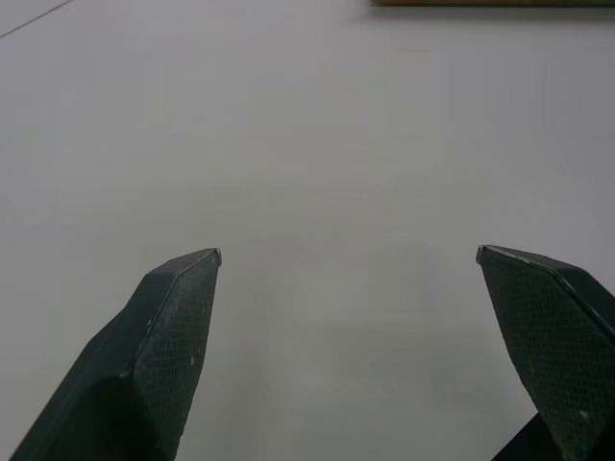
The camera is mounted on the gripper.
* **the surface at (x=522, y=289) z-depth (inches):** 3
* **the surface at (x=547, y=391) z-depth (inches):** 3
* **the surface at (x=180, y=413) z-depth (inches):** 3
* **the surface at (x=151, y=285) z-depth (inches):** 3
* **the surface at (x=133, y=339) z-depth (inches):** 2
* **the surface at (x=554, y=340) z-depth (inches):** 3
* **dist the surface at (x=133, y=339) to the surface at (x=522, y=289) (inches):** 3
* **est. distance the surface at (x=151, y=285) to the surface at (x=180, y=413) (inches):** 1
